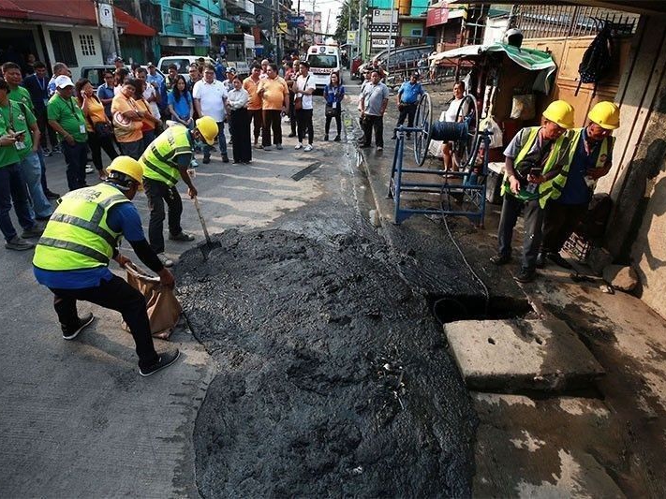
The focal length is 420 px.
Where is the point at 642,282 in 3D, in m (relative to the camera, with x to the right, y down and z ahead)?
(2.96, 0.31, 4.11)

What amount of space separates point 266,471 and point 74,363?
180 cm

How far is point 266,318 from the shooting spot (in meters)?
3.65

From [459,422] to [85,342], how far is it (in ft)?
9.57

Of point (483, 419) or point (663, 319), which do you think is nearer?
point (483, 419)

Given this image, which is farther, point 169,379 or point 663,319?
point 663,319

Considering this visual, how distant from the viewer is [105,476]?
2.26 m

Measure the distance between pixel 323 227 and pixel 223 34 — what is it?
33.5 meters

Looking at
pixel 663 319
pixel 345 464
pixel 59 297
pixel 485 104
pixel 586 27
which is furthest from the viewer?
pixel 485 104

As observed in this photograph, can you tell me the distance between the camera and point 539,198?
13.6 ft

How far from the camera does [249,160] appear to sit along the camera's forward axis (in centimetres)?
863

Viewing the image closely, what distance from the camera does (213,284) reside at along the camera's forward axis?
419 centimetres

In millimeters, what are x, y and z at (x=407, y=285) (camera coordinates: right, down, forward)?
(739, 358, 4207)

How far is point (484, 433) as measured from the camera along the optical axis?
8.70 feet

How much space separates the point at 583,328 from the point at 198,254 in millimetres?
3940

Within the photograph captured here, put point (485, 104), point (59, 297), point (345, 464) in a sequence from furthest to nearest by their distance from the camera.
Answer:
point (485, 104), point (59, 297), point (345, 464)

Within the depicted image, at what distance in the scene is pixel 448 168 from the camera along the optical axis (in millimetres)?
6937

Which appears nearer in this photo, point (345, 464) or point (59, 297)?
point (345, 464)

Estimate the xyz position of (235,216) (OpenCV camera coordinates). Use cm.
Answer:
(-140, -47, 589)

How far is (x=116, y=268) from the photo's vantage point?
177 inches

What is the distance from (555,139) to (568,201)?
67 centimetres

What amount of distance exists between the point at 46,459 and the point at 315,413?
1583 mm

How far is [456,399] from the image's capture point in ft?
9.53
